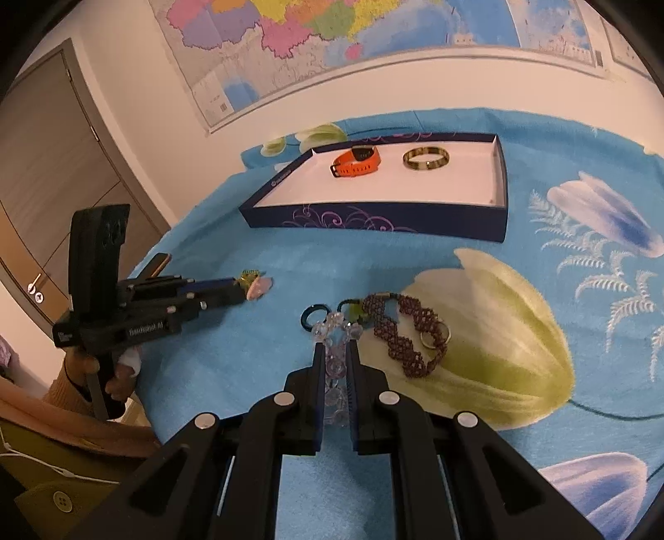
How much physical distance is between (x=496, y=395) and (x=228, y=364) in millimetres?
181

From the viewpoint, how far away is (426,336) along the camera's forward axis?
0.141m

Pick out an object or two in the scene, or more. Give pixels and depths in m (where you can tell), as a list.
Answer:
- orange watch (356, 161)
- phone (159, 263): 0.361 m
- gold bangle (426, 159)
- door (50, 175)
- dark red beaded bracelet (409, 337)
- clear bead bracelet (336, 366)

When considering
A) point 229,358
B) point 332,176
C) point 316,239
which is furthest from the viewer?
point 332,176

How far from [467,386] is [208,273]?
0.946 feet

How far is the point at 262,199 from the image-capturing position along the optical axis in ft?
1.081

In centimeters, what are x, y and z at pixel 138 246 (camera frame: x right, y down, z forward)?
(-103.0, -21.7, 104.3)

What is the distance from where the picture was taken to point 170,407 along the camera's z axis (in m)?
0.166

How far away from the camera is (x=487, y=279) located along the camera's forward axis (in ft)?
0.485

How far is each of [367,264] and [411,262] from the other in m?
0.034

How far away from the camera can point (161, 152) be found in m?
0.783

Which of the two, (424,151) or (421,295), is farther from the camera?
(424,151)

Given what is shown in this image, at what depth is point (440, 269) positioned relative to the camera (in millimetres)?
169

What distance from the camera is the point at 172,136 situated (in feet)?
2.227

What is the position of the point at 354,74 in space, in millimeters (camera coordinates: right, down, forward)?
(37, -378, 335)

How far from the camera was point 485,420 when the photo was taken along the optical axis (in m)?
0.096

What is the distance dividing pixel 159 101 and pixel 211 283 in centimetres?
87.6

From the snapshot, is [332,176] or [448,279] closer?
[448,279]
